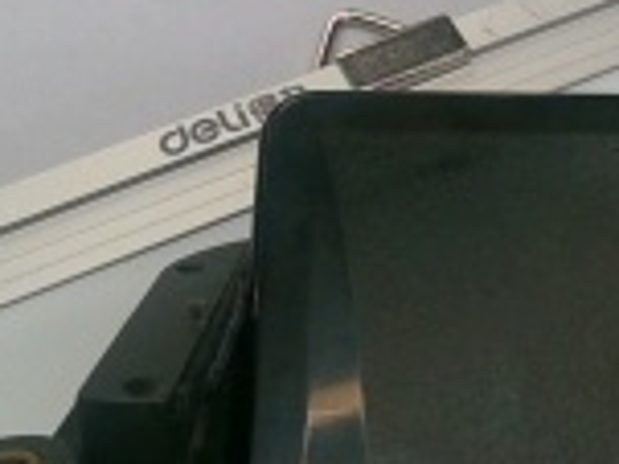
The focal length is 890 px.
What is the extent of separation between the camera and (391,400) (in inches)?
2.98

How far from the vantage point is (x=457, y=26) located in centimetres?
13.2

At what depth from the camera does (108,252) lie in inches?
4.76

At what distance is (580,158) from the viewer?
3.44 inches

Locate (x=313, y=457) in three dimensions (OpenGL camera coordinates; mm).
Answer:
(0, -19, -74)

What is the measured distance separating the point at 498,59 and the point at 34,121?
74mm

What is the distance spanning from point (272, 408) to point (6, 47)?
0.342 feet

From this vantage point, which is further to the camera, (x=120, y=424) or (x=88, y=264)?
(x=88, y=264)

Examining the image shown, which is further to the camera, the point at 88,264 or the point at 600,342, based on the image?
the point at 88,264

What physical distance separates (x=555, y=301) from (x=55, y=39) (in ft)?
0.355

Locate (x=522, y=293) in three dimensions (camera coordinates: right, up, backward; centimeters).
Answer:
(2.0, -0.6, -8.0)

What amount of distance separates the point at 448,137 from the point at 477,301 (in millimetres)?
19

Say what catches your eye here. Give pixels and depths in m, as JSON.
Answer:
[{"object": "black eraser", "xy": [481, 424], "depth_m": 0.074}]

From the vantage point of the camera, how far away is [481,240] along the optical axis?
8.3 cm

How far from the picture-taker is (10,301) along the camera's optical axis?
119 mm

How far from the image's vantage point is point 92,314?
11.8 centimetres

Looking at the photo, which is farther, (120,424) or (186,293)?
(186,293)

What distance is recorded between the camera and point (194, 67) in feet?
0.498
